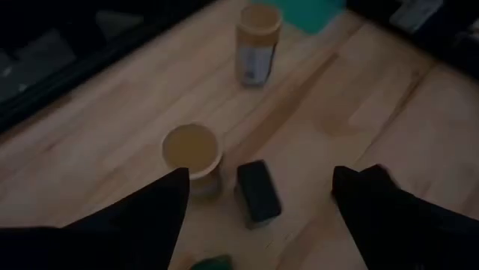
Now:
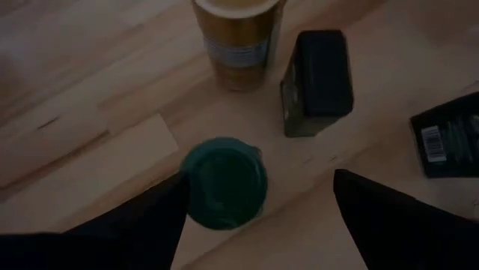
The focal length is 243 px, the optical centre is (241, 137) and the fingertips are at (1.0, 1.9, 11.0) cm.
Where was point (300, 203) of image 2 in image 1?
out of view
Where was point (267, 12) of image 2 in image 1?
[214, 168]
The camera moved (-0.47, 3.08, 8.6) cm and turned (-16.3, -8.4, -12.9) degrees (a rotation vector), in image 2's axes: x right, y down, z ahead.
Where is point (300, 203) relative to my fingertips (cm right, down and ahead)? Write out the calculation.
In image 1: out of view, so can't triangulate
Depth by eye ≈ 21.9 cm
Right of the camera = (x - centre x) · depth / focal length = (300 - 241) · 21.9 / 243 = 5.3 cm
Down from the camera = (y - centre y) · depth / focal length = (203 - 137) · 21.9 / 243 = 5.9 cm
Offset = (right, down, depth) - fingertips = (5.3, 5.9, 21.9) - (1.0, 1.9, 11.0) = (4.3, 4.0, 10.9) cm
Between the fingers? no
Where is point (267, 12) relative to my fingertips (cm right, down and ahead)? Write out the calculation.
In image 1: (214, 168)
Lens distortion: small
Without the rotation = (214, 168) rotated by (16.3, 8.4, 12.9) degrees = (251, 96)
Shift in y = 96 - 12 = 84 px
Pixels from centre = 96 - 137 = -41 px
Depth = (focal length · move down - pixels from centre · move ahead) / shift = (243 · 3.08 - (-41) · 8.6) / 84 = (748.44 - (-352.6)) / 84 = 1101.04 / 84 = 13.1 cm
Right of the camera = (x - centre x) · depth / focal length = (267 - 241) · 13.1 / 243 = 1.4 cm
Down from the camera = (y - centre y) · depth / focal length = (12 - 137) · 13.1 / 243 = -6.7 cm
Offset = (right, down, depth) - fingertips = (1.4, -6.7, 13.1) - (1.0, 1.9, 11.0) = (0.4, -8.6, 2.1) cm
Between the fingers? no
